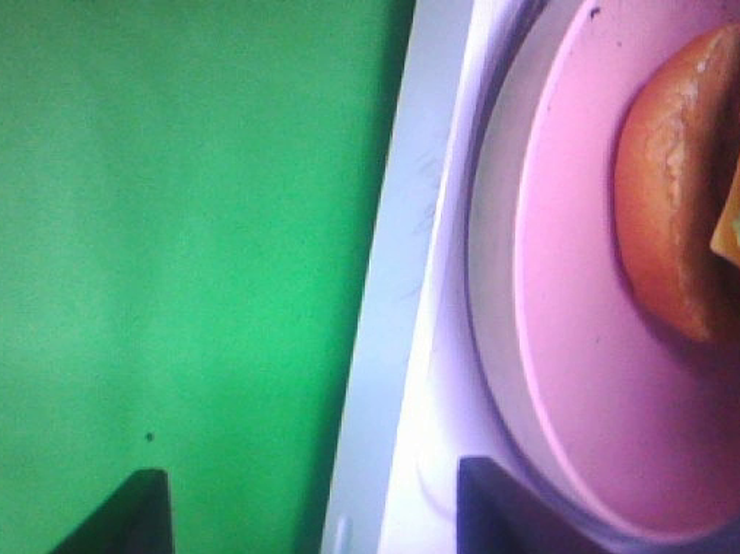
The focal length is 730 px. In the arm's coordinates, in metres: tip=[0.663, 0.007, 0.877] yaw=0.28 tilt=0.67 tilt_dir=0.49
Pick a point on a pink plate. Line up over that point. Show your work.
Pink plate: pixel (651, 422)
Where the gripper would land: (64, 366)
Offset right in the image ≈ 0.191 m
Offset up in the image ≈ -0.039 m
Image right, in the arm's axes = (cos(yaw), sin(yaw)) = (cos(0.28), sin(0.28)) = (0.961, 0.276)
Image up, in the arm's axes = (-sin(yaw), cos(yaw)) = (-0.276, 0.961)
Move = offset right · image right + offset up · image up = 0.191 · (0.961, 0.276) + (-0.039) · (-0.276, 0.961) = (0.194, 0.015) m
Target = tip + move = (0.663, 0.007) + (0.194, 0.015) = (0.857, 0.022) m
Length of the move = √(0.194² + 0.015²) = 0.195 m
Lined up to begin with (within 0.02 m)? 0.195 ≥ 0.02, so no
